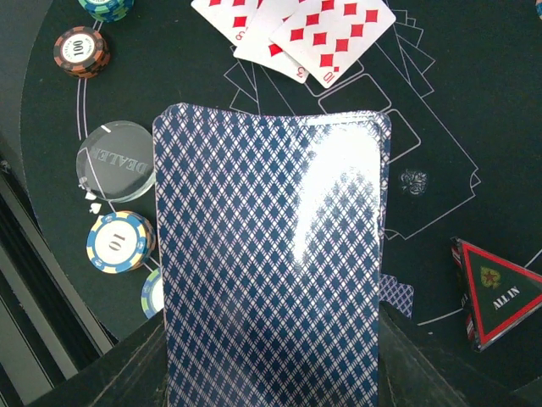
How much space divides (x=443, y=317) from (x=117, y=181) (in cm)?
23.8

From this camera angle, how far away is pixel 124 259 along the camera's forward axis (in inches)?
8.31

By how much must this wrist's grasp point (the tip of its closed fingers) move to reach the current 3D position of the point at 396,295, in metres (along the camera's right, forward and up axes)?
(0.078, 0.111, -0.024)

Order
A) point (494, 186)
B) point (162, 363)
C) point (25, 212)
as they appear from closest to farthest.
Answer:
1. point (162, 363)
2. point (494, 186)
3. point (25, 212)

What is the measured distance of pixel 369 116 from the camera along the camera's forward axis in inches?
3.35

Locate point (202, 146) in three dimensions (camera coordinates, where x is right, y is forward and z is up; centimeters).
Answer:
(-1.6, 8.2, 1.4)

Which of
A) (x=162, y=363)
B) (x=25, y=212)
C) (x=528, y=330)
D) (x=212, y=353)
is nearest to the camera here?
(x=162, y=363)

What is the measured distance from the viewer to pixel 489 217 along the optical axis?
220 millimetres

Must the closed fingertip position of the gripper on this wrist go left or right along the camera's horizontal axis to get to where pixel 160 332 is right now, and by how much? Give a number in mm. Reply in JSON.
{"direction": "left", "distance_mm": 27}

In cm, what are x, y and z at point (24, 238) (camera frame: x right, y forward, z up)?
(-18.7, 25.2, -2.6)

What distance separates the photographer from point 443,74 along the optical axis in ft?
0.81

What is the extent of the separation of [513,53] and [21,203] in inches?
15.63

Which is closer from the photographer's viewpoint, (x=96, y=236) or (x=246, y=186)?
(x=246, y=186)

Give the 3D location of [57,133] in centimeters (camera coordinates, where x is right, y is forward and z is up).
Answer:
(-16.3, 25.5, 5.5)

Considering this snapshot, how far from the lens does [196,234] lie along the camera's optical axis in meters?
0.08

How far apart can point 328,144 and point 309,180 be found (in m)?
0.01

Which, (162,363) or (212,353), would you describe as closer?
(162,363)

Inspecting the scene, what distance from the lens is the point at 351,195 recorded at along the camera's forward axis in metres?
0.08

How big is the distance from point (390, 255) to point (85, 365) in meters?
0.22

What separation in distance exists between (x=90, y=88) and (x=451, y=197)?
0.932ft

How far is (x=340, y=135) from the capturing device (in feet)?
0.28

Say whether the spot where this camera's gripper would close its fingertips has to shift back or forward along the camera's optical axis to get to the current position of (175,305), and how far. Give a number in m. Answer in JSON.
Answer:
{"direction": "back", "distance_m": 0.017}

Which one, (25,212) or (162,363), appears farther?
(25,212)

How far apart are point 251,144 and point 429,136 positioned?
0.20m

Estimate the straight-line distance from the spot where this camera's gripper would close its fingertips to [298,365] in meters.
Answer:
0.01

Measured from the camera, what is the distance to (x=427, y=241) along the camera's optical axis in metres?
0.22

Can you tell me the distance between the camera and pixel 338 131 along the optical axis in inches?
3.40
